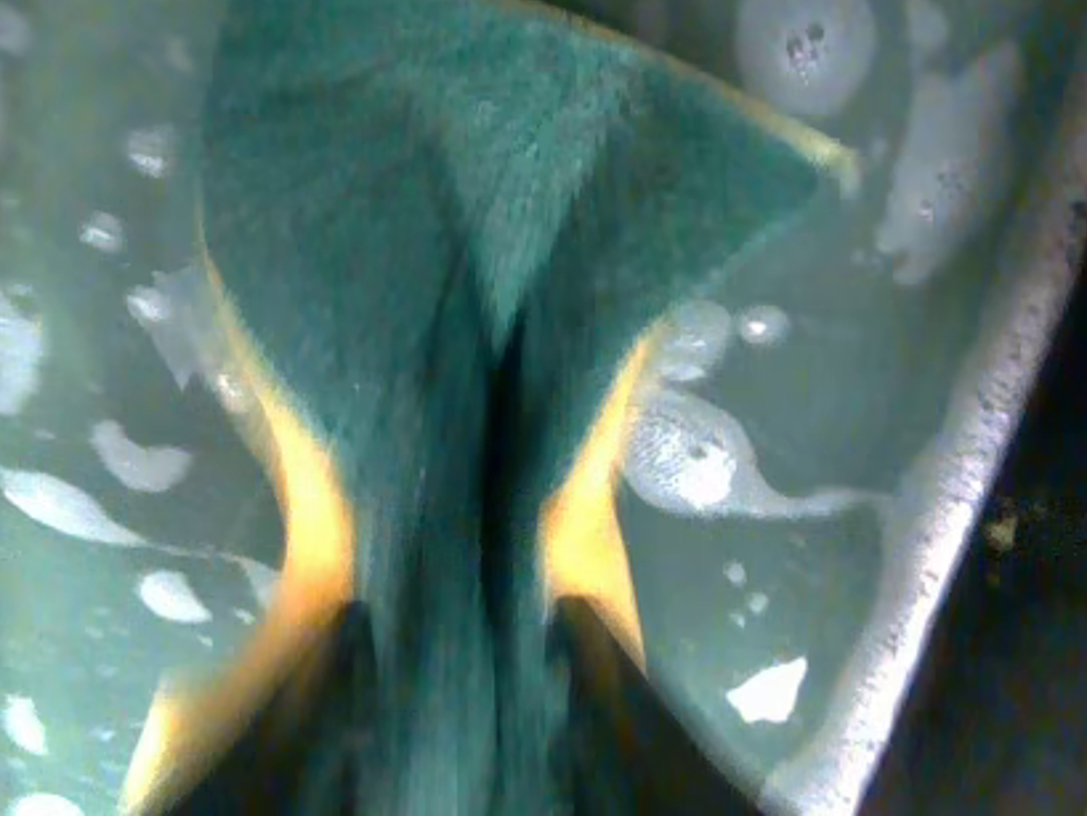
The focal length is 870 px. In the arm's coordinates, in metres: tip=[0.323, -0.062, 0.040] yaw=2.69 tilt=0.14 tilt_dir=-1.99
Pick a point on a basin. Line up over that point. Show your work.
Basin: at (936, 1)
Where the gripper would land: (468, 473)
Offset right in the image ~ 0.061 m
Offset up in the image ~ 0.069 m
Image right, in the arm's axes = (cos(yaw), sin(yaw)) = (cos(2.69), sin(2.69)) = (-0.900, 0.436)
Image up, in the arm's axes = (-sin(yaw), cos(yaw)) = (-0.436, -0.900)
Move = offset right * image right + offset up * image up = 0.061 * (-0.900, 0.436) + 0.069 * (-0.436, -0.900) = (-0.085, -0.036) m
Goal = tip + move = (0.323, -0.062) + (-0.085, -0.036) = (0.238, -0.098) m
Length of the move = sqrt((-0.085)**2 + (-0.036)**2) = 0.092 m
Lined up before moving (within 0.02 m)? 0.092 >= 0.02, so no
